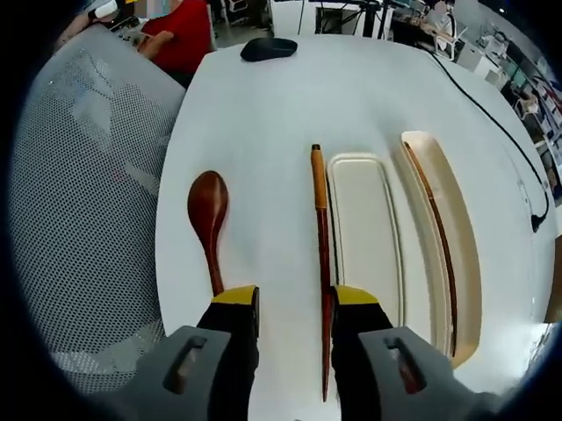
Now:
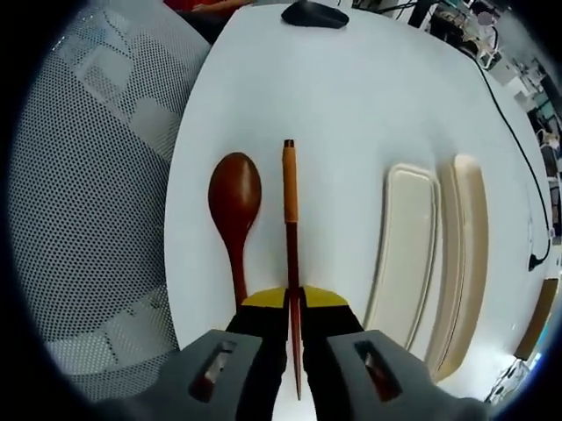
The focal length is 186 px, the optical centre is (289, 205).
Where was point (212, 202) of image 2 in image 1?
[190, 212]
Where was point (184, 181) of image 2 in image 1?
[170, 200]
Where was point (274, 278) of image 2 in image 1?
[245, 270]
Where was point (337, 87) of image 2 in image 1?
[288, 105]
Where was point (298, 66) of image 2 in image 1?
[255, 95]
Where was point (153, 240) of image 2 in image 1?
[147, 256]
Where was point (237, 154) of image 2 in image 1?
[209, 172]
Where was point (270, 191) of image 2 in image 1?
[235, 197]
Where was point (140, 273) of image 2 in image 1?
[136, 283]
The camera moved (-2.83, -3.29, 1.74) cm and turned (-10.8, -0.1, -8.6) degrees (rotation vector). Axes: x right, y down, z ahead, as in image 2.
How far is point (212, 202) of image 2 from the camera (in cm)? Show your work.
In image 1: (190, 212)
Lens distortion: too large to triangulate
Estimated depth ≈ 12.3 cm
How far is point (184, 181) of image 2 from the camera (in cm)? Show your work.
In image 1: (170, 200)
Lens distortion: too large to triangulate
Estimated depth ≈ 13.7 cm
